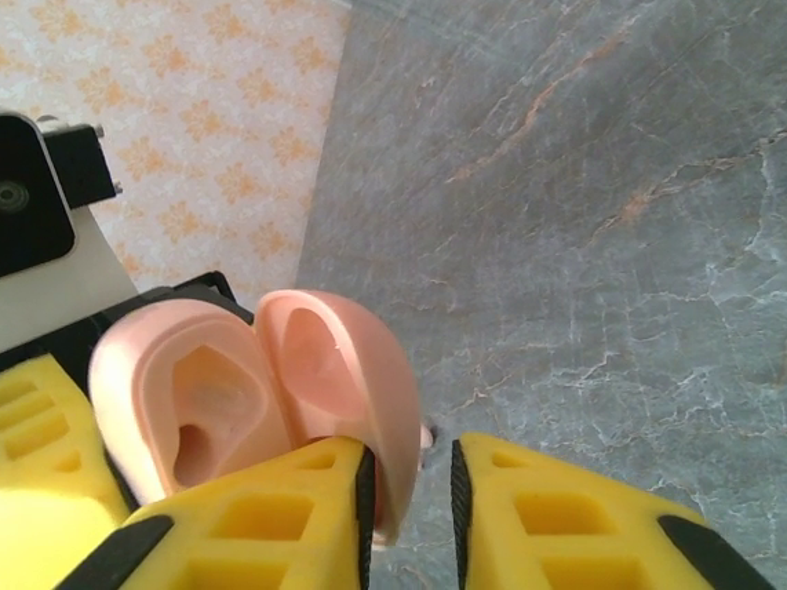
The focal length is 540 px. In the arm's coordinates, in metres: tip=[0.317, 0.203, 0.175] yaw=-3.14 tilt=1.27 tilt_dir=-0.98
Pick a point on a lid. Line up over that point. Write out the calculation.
Lid: pixel (335, 356)
Where the gripper would land: (414, 457)
Offset right in the image ≈ 0.008 m (measured parallel to the ground, though from here the point appears left of the landing spot)
Offset up in the image ≈ 0.014 m
Image right, in the arm's axes = (cos(yaw), sin(yaw)) = (cos(-3.14), sin(-3.14)) = (-1.000, -0.002)
Image up, in the arm's axes = (-sin(yaw), cos(yaw)) = (0.002, -1.000)
Move = offset right × image right + offset up × image up = 0.008 × (-1.000, -0.002) + 0.014 × (0.002, -1.000) = (-0.008, -0.014) m
New position = tip + move = (0.317, 0.203) + (-0.008, -0.014) = (0.309, 0.189) m
Distance to move = √((-0.008)² + (-0.014)²) = 0.016 m
Already lined up (within 0.02 m)? 0.016 < 0.02, so yes
